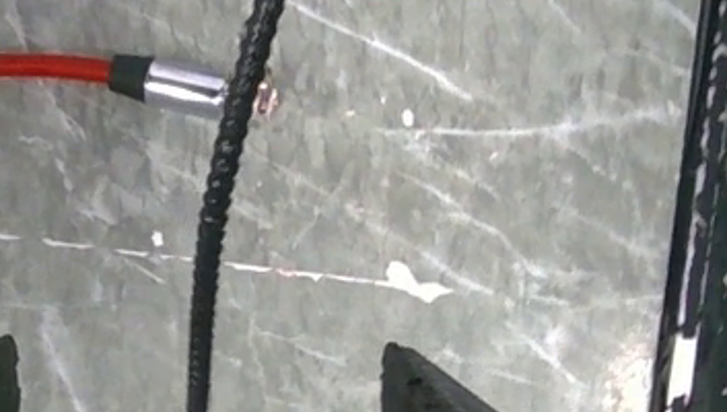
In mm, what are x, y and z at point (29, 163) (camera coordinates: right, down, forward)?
(-179, -23, 460)

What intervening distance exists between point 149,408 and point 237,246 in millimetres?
98

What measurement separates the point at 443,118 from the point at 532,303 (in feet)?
0.337

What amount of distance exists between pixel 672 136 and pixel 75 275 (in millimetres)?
310

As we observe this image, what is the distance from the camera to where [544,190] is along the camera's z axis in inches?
18.14

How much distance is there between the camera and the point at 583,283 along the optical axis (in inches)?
18.07

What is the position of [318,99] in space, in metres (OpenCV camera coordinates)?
(-0.025, -0.054, 0.462)

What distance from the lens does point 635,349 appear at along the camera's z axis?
45.8cm

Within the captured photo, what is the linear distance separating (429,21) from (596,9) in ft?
0.266

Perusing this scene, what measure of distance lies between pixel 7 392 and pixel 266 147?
329mm

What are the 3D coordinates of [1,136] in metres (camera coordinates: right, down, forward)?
(-0.196, -0.038, 0.460)

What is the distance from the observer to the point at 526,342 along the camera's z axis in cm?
45.7

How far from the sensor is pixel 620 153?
46.2cm

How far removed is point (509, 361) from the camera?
1.498 ft

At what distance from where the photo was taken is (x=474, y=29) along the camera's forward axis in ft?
1.523

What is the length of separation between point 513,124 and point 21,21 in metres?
0.264

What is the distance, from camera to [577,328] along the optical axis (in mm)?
458

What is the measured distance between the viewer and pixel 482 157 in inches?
18.16
